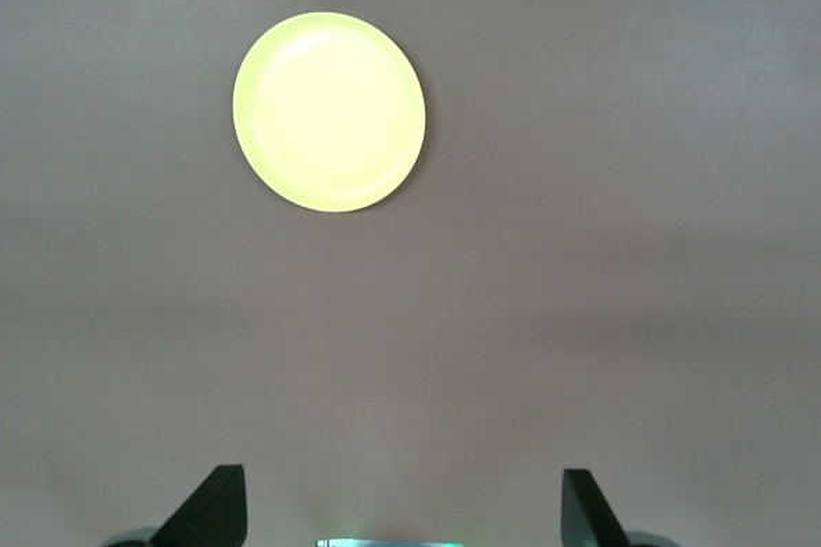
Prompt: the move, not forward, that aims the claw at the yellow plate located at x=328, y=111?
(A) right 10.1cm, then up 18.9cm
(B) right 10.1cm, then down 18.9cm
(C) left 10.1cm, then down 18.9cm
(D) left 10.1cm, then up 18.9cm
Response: D

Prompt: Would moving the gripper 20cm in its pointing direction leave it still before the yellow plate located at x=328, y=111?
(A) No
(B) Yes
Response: B

